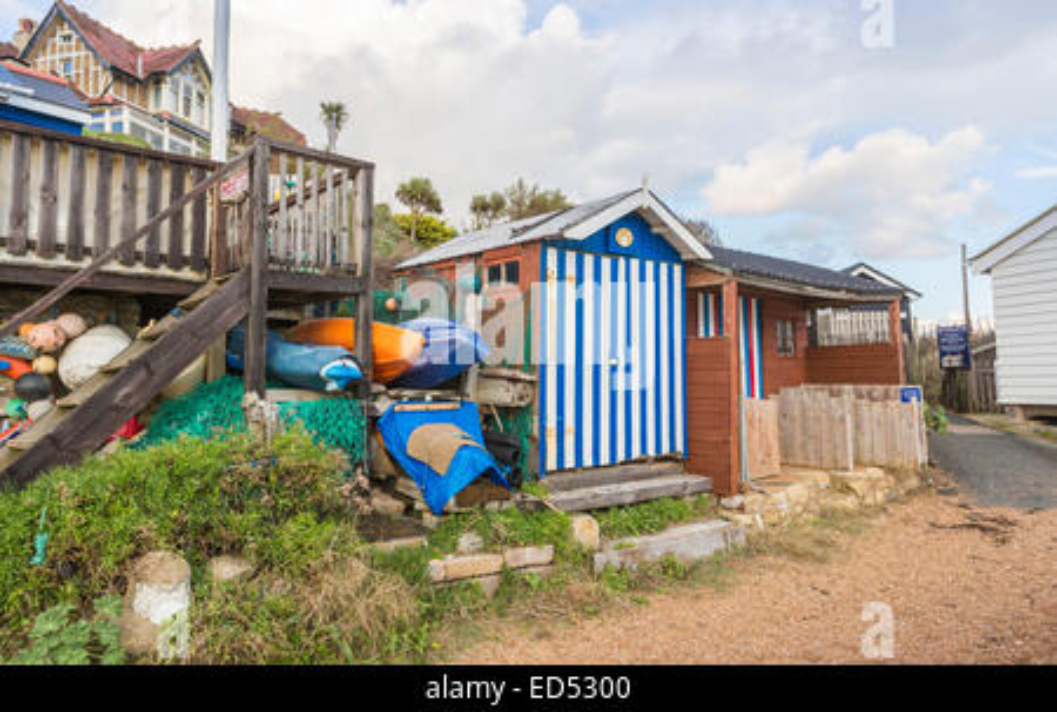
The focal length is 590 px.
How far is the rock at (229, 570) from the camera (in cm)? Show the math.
Endpoints: (210, 571), (252, 566)
Actual span ≈ 26.2 cm
Span in pixels = √((252 - 210)² + (571 - 566)²) = 42 px
Depth = focal length · actual span / span in pixels = 590 · 26.2 / 42 = 368.0 cm
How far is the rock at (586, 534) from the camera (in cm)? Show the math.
Endpoints: (586, 514), (586, 550)
Actual span ≈ 33.8 cm
Span in pixels = 550 - 514 = 36 px
Depth = focal length · actual span / span in pixels = 590 · 33.8 / 36 = 553.9 cm
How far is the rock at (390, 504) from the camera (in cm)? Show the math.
Endpoints: (369, 496), (404, 513)
Actual span ≈ 35.5 cm
Span in pixels = √((404 - 369)² + (513 - 496)²) = 39 px
Depth = focal length · actual span / span in pixels = 590 · 35.5 / 39 = 537.1 cm
